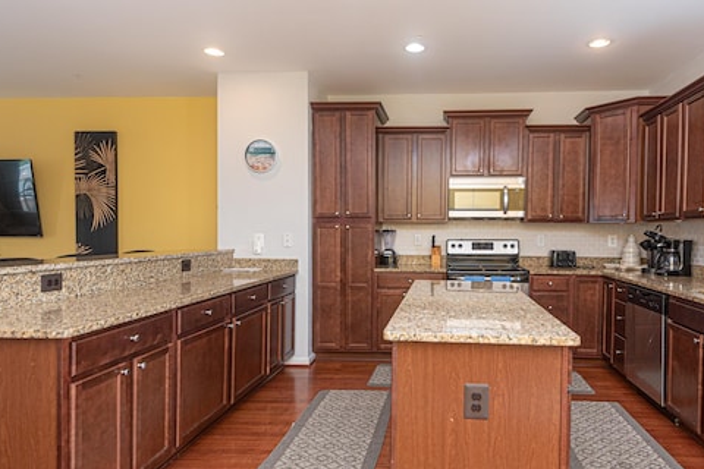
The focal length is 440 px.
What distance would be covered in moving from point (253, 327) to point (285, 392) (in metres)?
0.65

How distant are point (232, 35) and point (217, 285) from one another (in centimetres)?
189

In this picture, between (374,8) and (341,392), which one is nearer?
(374,8)

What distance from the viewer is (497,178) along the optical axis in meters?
4.55

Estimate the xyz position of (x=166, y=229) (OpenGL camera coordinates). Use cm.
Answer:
(-219, 7, -533)

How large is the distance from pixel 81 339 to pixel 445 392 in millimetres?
1417

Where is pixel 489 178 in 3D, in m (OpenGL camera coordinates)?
(1.43, 0.59, -4.56)

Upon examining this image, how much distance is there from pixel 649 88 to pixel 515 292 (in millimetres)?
3473

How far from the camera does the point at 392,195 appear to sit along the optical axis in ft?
15.3

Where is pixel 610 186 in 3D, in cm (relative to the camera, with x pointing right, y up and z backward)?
(253, 47, -425)

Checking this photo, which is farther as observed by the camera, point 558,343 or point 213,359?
point 213,359

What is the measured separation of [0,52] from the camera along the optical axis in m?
3.82

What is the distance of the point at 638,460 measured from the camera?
2481 millimetres

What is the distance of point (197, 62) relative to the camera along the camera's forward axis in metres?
3.98

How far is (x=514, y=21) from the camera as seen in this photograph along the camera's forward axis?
301cm

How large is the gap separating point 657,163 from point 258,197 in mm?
3576

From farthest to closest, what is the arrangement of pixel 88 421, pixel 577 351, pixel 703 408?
pixel 577 351
pixel 703 408
pixel 88 421

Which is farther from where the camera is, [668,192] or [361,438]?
[668,192]

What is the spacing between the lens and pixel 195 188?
5269 mm

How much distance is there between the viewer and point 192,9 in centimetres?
295

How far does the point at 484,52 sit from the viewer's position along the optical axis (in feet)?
11.8

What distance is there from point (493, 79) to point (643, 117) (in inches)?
55.1

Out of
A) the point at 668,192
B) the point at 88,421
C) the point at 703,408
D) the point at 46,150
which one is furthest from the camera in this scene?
the point at 46,150
